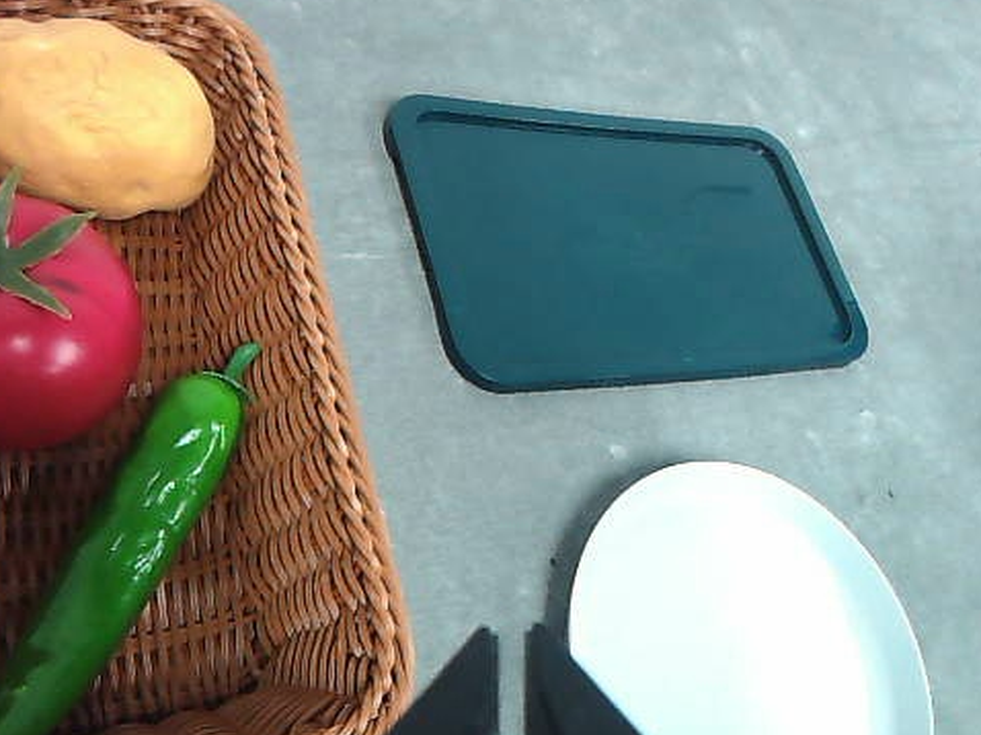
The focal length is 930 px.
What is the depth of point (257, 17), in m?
0.455
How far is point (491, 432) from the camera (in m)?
0.412
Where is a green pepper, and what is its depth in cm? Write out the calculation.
Position in the image: (109, 573)
Edge pixels: (62, 575), (135, 620)
Size in the image = sqrt((135 - 62)^2 + (620 - 575)^2) = 86 px
True size ≈ 2.5 cm
Depth = focal length * true size / size in the image = 930 * 2.5 / 86 = 27.0 cm
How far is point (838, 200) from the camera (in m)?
0.604
